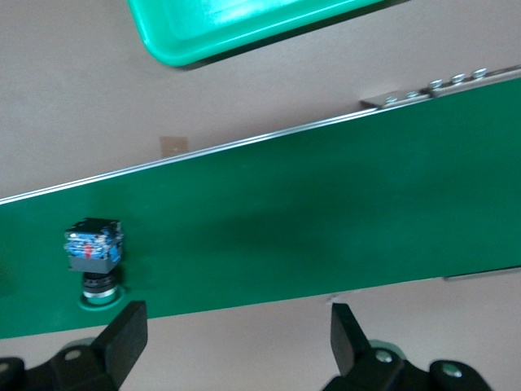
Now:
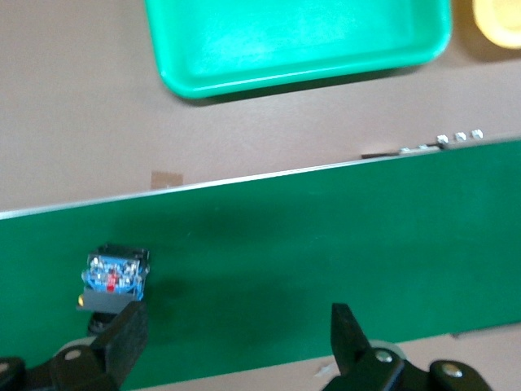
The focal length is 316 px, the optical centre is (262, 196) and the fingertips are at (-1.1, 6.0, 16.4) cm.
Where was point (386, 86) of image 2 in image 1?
[384, 20]
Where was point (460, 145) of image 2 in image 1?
[452, 90]
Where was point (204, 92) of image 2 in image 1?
[189, 58]
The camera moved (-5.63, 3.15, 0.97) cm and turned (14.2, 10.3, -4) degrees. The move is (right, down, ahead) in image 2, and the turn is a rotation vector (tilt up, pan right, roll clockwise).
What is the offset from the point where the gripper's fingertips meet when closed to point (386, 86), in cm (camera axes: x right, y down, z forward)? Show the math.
Match in image 1: (384, 20)
Lens distortion: small
Without the rotation = (384, 20) rotated by (-14.2, -10.3, 4) degrees = (322, 123)
Disparity in x = 322 − 386 = -64 px
Pixels from centre = 322 − 262 = 60 px
Depth = (focal length × move right − pixels from centre × move ahead) / disparity = (316 × (-5.63) − 60 × 0.97) / (-64) = (-1779.08 − 58.2) / (-64) = -1837.28 / (-64) = 28.7 cm
Right of the camera = (x − centre x) × depth / focal length = (386 − 262) × 28.7 / 316 = 11.3 cm
Down from the camera = (y − centre y) × depth / focal length = (86 − 196) × 28.7 / 316 = -10.0 cm
Offset = (right, down, depth) − fingertips = (11.3, -10.0, 28.7) − (-1.1, 6.0, 16.4) = (12.4, -16.0, 12.3) cm
Between the fingers? no
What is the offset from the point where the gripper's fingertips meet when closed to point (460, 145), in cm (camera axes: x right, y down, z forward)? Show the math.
Match in image 1: (452, 90)
Lens distortion: small
Without the rotation = (452, 90) rotated by (-14.2, -10.3, 4) degrees = (379, 187)
Disparity in x = 379 − 460 = -81 px
Pixels from centre = 379 − 262 = 117 px
Depth = (focal length × move right − pixels from centre × move ahead) / disparity = (316 × (-5.63) − 117 × 0.97) / (-81) = (-1779.08 − 113.49) / (-81) = -1892.57 / (-81) = 23.4 cm
Right of the camera = (x − centre x) × depth / focal length = (460 − 262) × 23.4 / 316 = 14.7 cm
Down from the camera = (y − centre y) × depth / focal length = (145 − 196) × 23.4 / 316 = -3.8 cm
Offset = (right, down, depth) − fingertips = (14.7, -3.8, 23.4) − (-1.1, 6.0, 16.4) = (15.8, -9.8, 7.0) cm
Between the fingers? no
